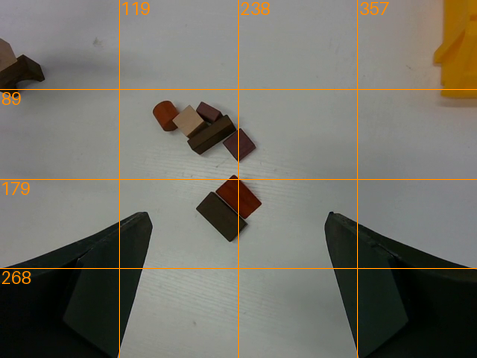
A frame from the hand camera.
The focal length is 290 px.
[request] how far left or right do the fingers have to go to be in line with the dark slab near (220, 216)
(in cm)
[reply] 1.9 centimeters to the left
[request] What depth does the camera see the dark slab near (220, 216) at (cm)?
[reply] roughly 35.3 centimeters
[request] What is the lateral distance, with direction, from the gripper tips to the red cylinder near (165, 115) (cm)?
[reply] 9.1 centimeters to the left
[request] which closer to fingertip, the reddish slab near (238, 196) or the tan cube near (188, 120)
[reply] the reddish slab
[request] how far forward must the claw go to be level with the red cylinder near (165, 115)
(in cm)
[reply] roughly 22.0 centimeters
